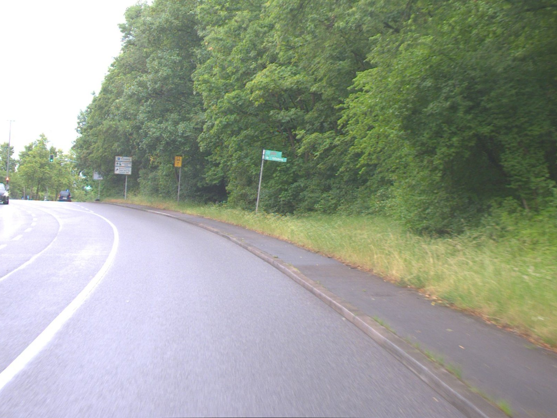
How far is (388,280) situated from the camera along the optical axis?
18866 mm

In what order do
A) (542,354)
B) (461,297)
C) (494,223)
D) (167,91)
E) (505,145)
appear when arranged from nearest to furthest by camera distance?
(542,354)
(461,297)
(494,223)
(505,145)
(167,91)

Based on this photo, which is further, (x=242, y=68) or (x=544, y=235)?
(x=242, y=68)

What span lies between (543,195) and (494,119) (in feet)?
5.90

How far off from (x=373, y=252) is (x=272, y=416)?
46.3 feet

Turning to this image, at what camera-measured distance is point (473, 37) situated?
2537 centimetres

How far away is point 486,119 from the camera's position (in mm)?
24129

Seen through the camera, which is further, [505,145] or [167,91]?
[167,91]

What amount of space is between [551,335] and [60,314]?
19.7ft

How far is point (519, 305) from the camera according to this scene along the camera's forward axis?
1245cm

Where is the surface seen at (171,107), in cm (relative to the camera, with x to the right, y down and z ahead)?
(-667, -625, 7406)

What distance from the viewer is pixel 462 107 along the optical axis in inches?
955

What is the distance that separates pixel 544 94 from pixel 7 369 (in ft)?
53.7

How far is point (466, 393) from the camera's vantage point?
860 centimetres

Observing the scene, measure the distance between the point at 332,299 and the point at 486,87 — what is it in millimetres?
9258

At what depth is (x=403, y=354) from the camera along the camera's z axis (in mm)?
10837

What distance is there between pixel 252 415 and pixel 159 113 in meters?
64.7

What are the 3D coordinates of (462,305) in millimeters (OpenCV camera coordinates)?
(2240, 1163, 14551)

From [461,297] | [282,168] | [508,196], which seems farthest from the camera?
[282,168]

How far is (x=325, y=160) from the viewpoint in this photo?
4851cm

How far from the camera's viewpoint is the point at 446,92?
24134 mm

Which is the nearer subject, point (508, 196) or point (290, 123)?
point (508, 196)

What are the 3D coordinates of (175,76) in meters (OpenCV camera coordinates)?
(-6.16, -7.87, 71.04)
